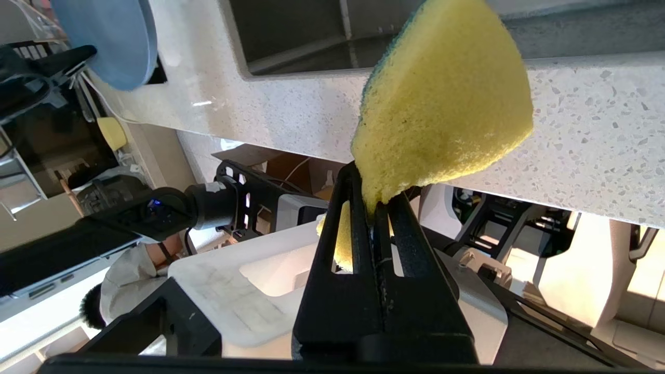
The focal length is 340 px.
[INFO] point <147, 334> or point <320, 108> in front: point <147, 334>
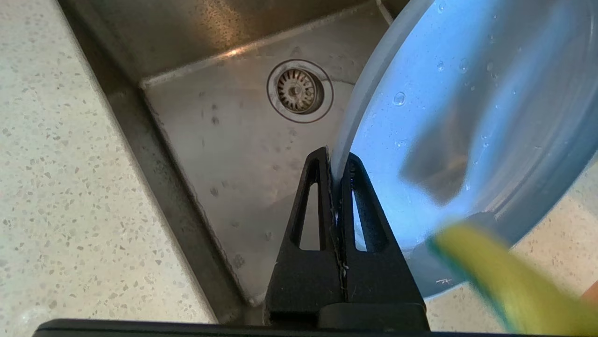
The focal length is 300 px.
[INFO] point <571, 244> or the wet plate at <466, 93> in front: the wet plate at <466, 93>
